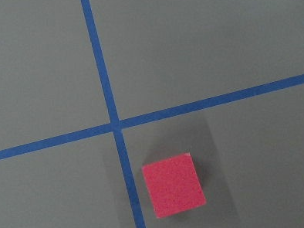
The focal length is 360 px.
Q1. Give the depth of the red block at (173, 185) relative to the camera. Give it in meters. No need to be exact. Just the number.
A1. 0.34

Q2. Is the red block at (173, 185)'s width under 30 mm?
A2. No.

